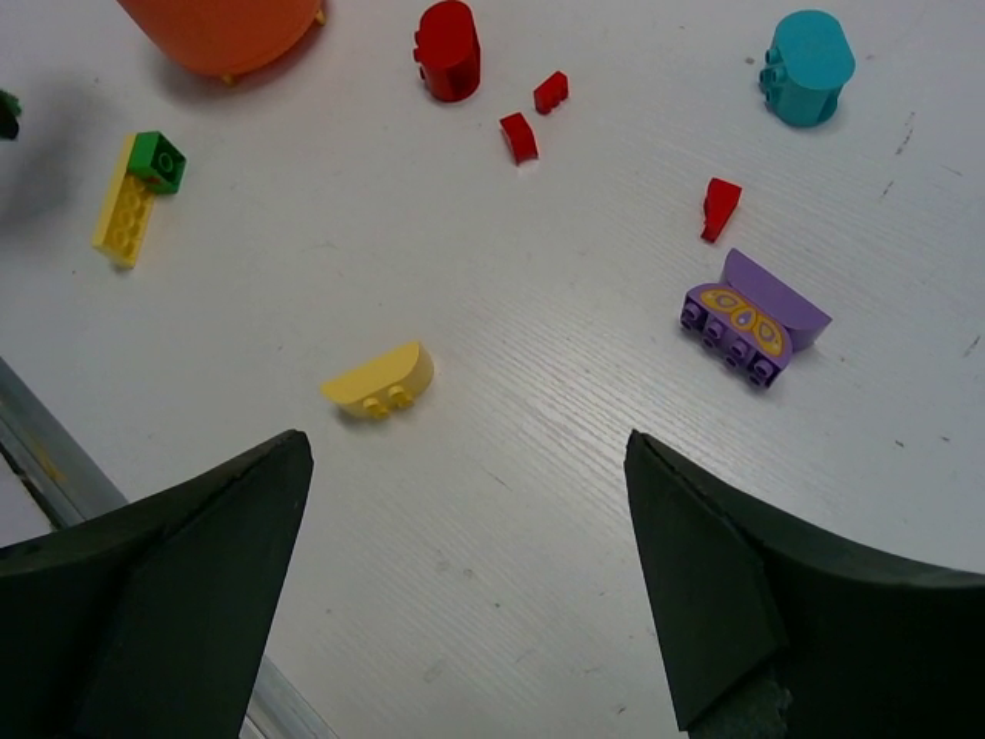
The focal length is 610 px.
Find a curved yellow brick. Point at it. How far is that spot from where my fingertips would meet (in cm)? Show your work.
Where the fingertips would meet: pixel (467, 445), depth: about 14.9 cm
Curved yellow brick: pixel (380, 381), depth: about 34.0 cm
Forward = object depth - fingertip depth = 34.0 - 14.9 = 19.1 cm
Right of the fingertips: about -5.7 cm
Down from the fingertips: about -1.5 cm
Straight-line distance = sqrt(forward^2 + right^2 + down^2) = sqrt(19.1^2 + (-5.7)^2 + (-1.5)^2) = 20.0 cm
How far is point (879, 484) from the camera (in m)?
0.305
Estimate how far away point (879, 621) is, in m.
0.053
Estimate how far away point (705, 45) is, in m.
0.414
